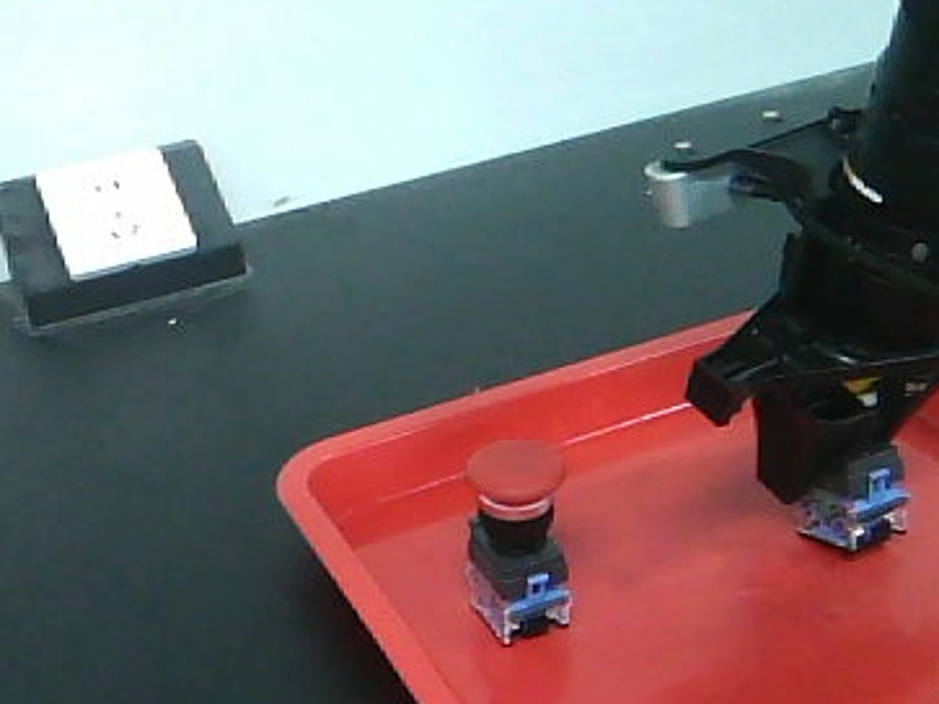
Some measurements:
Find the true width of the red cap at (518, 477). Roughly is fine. 3 centimeters.
